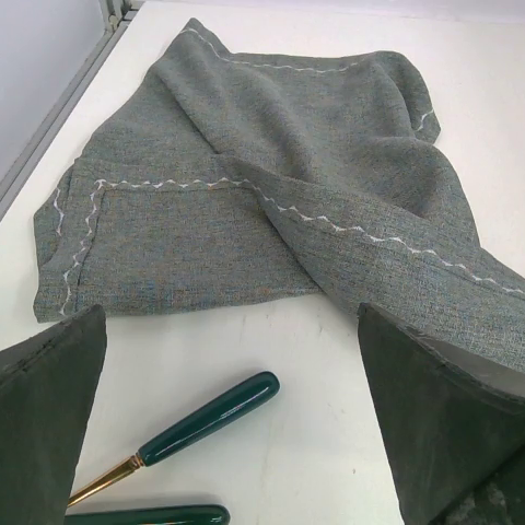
- the utensil handle located at 207,421 measured length: 8.2 centimeters
- the utensil handle located at 207,421 est. width: 1.5 centimeters
- camera-to-utensil handle located at 207,421 distance: 22.4 centimeters
